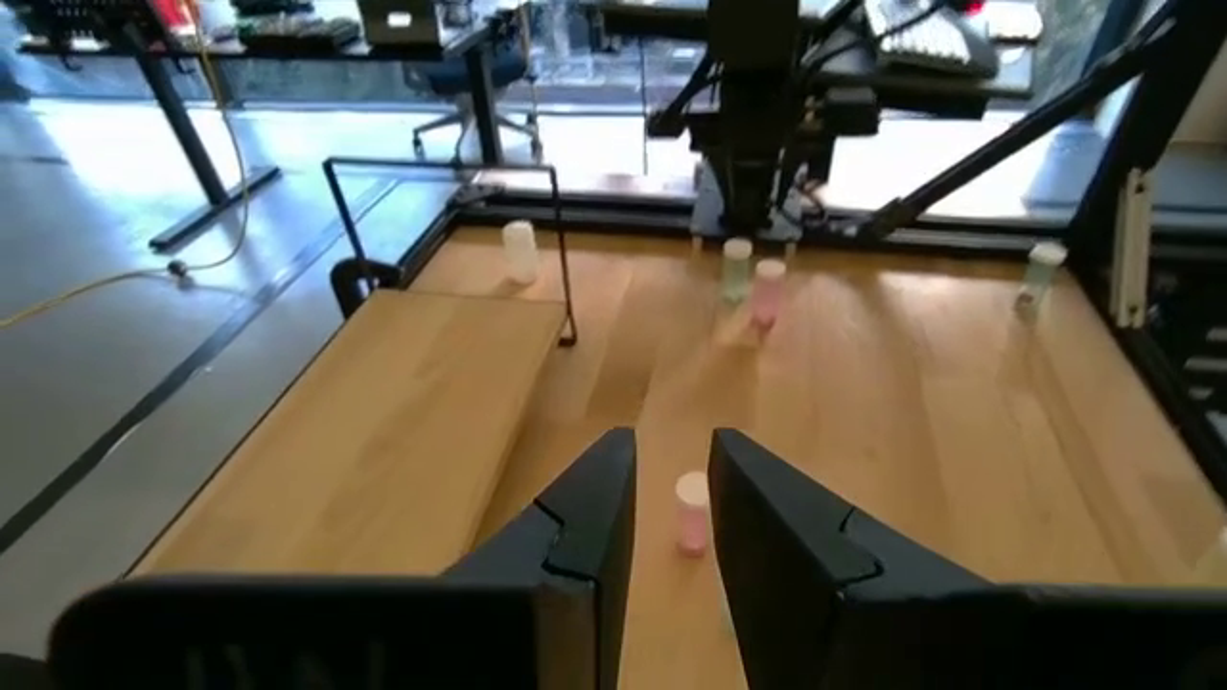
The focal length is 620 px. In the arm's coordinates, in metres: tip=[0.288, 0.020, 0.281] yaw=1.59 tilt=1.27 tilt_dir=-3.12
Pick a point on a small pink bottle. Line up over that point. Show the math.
Small pink bottle: pixel (691, 516)
Going straight down, the gripper lands: below the picture
Gap right in the picture ≈ 0.030 m
Gap up in the picture ≈ 0.174 m
Picture right, in the arm's axes = (cos(yaw), sin(yaw)) = (cos(1.59), sin(1.59)) = (-0.019, 1.000)
Picture up, in the arm's axes = (-sin(yaw), cos(yaw)) = (-1.000, -0.019)
Move = gap right * picture right + gap up * picture up = 0.030 * (-0.019, 1.000) + 0.174 * (-1.000, -0.019) = (-0.175, 0.027) m
New position = tip + move = (0.288, 0.020) + (-0.175, 0.027) = (0.113, 0.047) m
Distance to move = sqrt((-0.175)^2 + 0.027^2) = 0.177 m
Lined up to begin with (within 0.02 m)? 0.177 >= 0.02, so no
